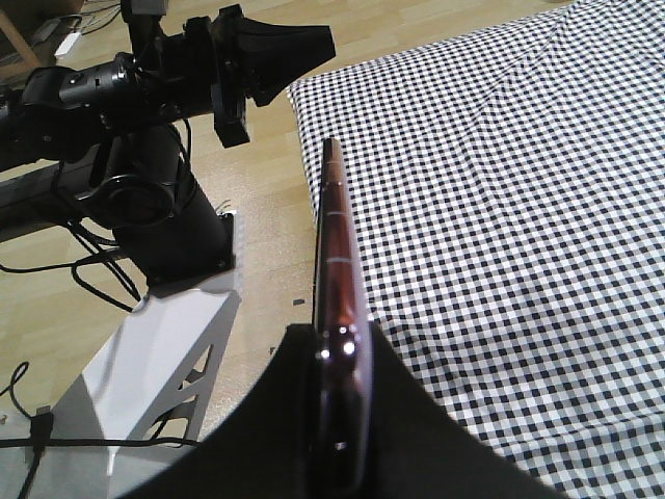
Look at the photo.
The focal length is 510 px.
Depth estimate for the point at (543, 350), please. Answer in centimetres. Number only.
69.8
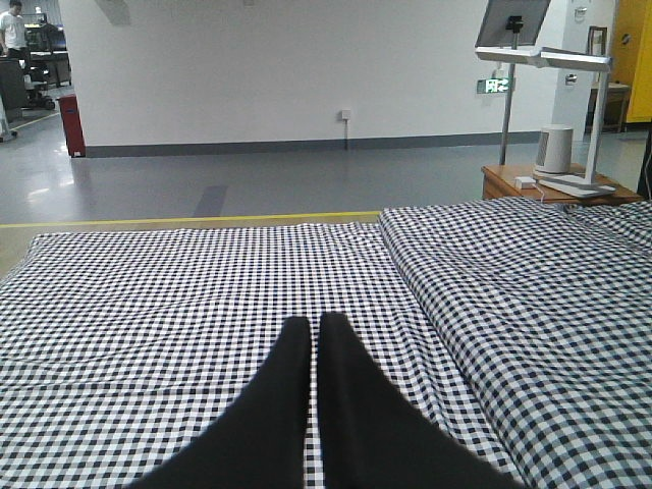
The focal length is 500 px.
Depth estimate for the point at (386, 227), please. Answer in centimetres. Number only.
138.5
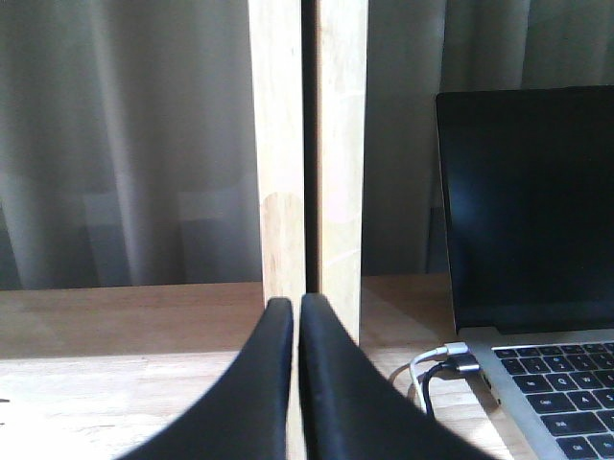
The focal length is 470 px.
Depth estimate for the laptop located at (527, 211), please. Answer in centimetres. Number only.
43.0
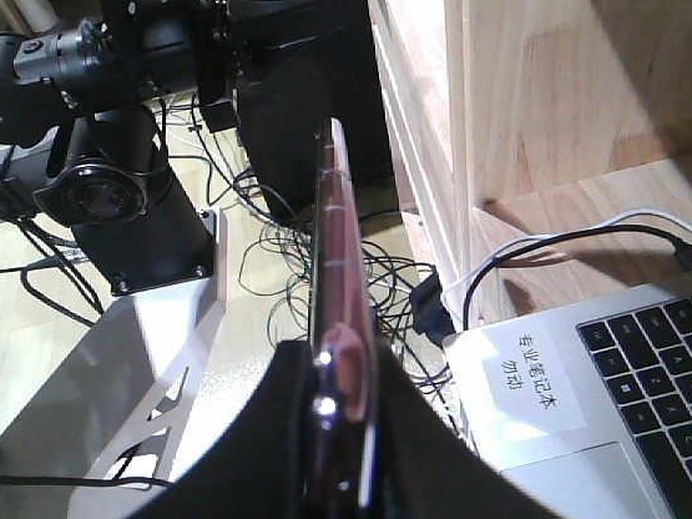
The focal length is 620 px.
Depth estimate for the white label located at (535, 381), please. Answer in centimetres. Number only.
40.9
